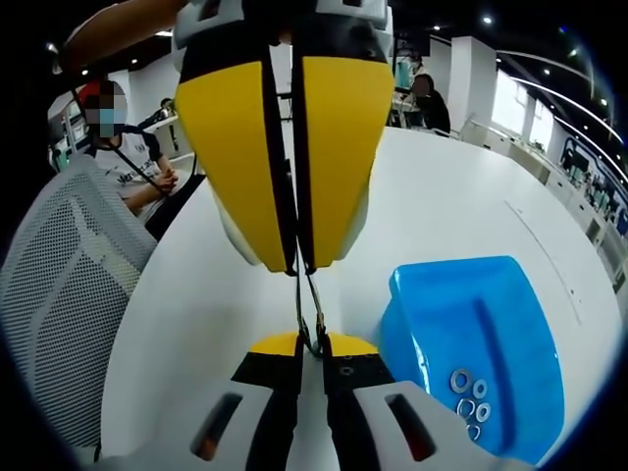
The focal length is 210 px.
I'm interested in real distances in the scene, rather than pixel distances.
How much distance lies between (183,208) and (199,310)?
17.7 centimetres

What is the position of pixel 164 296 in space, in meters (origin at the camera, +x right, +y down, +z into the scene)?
(-0.139, 0.052, 0.148)

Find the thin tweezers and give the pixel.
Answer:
[297,304]

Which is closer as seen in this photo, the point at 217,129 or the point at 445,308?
the point at 217,129

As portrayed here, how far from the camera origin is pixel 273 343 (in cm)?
8.9

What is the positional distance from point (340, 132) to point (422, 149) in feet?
1.755

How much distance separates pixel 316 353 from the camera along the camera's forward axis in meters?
0.122

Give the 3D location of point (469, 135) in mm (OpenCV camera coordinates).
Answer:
(2735, -1858, 2601)

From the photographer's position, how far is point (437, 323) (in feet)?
0.433

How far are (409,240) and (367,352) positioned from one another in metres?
0.151

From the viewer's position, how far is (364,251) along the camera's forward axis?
0.192m

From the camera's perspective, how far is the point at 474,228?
22.1cm

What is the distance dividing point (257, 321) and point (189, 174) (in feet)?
2.970

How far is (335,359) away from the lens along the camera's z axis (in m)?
0.077

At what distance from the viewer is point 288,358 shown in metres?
0.077

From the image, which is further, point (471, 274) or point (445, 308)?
point (445, 308)

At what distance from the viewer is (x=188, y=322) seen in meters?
0.134

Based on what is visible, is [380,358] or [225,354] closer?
[380,358]
